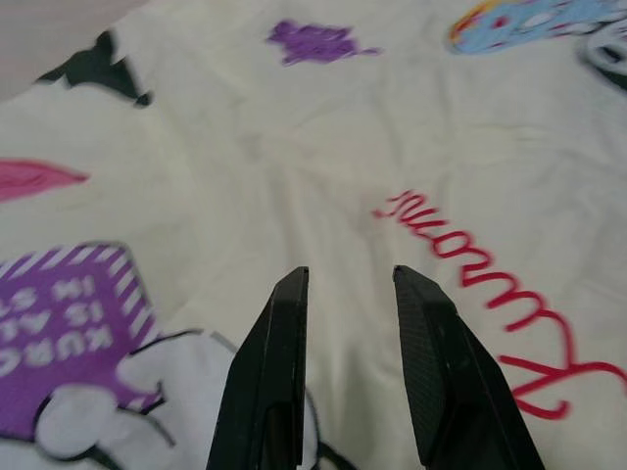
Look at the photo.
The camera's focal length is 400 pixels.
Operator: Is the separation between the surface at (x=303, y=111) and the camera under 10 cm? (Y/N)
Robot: N
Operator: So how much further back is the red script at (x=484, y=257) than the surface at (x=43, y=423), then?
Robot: approximately 4.4 cm
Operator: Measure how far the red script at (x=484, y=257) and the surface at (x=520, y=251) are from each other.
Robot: approximately 1.5 cm
